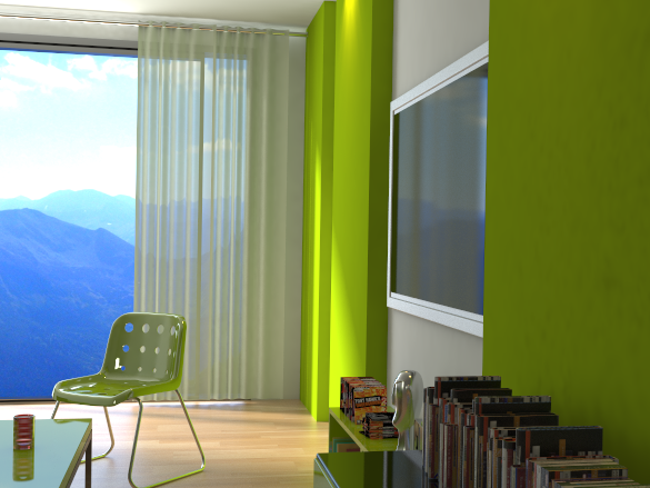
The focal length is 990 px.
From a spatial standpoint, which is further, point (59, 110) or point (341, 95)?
point (59, 110)

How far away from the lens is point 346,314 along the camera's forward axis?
5177 millimetres

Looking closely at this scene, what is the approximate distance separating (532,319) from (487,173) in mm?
555

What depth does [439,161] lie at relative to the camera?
3.62 metres

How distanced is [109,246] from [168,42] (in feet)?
21.4

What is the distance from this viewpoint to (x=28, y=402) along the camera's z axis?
22.3 ft

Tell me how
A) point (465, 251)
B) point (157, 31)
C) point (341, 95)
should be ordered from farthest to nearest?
point (157, 31) > point (341, 95) > point (465, 251)

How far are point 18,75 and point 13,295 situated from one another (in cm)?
276

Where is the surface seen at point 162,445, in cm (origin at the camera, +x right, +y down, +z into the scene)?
(-88, 110, 548)

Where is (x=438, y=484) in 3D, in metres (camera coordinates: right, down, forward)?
(0.26, 0.56, 2.26)

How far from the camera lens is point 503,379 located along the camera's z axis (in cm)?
264

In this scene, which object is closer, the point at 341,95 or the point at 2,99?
the point at 341,95

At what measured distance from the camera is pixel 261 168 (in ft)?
22.7

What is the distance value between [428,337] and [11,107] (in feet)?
33.1

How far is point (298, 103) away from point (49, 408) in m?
2.67

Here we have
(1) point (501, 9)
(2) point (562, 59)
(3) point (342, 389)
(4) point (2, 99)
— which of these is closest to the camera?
(2) point (562, 59)

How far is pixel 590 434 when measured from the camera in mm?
1735

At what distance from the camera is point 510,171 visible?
2.61 m

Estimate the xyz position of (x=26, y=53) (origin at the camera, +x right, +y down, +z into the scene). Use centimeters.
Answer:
(-374, -239, 1277)

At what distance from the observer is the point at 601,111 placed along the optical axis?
204cm

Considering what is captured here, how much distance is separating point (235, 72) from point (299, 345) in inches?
77.2

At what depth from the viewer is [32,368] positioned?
1281 cm

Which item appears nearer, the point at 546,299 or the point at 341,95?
the point at 546,299
